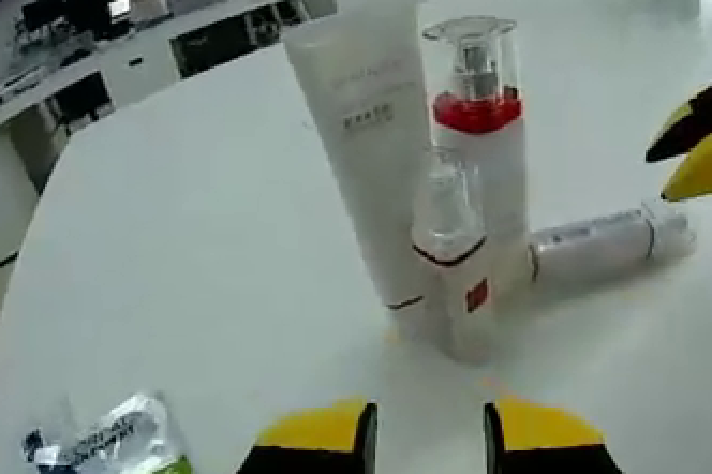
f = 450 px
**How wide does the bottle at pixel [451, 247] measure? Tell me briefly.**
The real width of the bottle at pixel [451, 247] is roughly 0.033m.

